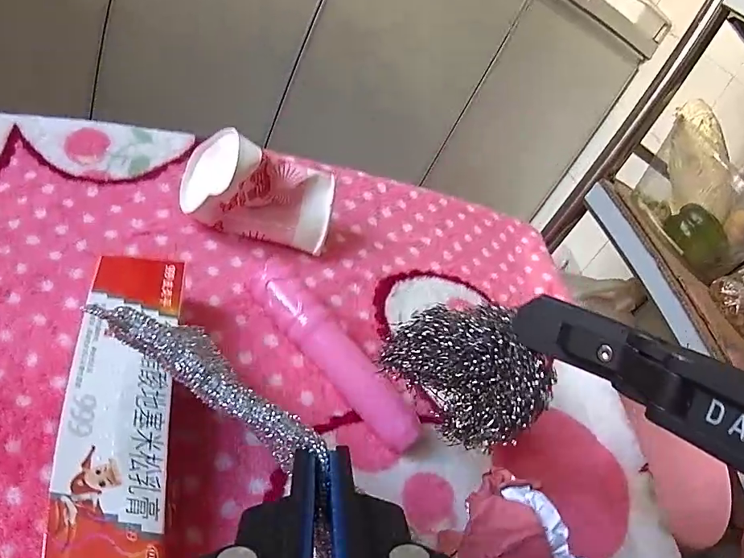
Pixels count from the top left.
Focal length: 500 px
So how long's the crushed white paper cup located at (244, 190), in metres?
0.091 m

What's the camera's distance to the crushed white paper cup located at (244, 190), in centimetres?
26.0 cm

